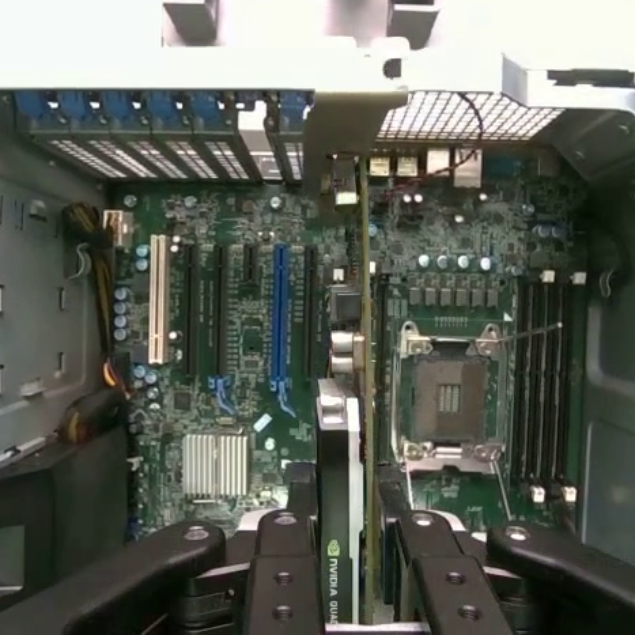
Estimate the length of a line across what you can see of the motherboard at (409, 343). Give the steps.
Actual size ≈ 30.8 cm
Opposite edges: (129, 356), (581, 336)
Apparent size = √((581 − 129)² + (356 − 336)²) = 452 px
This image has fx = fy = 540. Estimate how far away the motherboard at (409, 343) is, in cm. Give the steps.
Distance from the camera = focal length × actual size ÷ apparent size = 540 × 30.8 ÷ 452 = 36.8 cm
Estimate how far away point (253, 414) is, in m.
0.37
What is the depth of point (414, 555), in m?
0.09
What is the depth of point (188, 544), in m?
0.10
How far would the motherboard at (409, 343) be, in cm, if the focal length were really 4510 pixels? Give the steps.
Distance from the camera = focal length × actual size ÷ apparent size = 4510 × 30.8 ÷ 452 = 307.3 cm
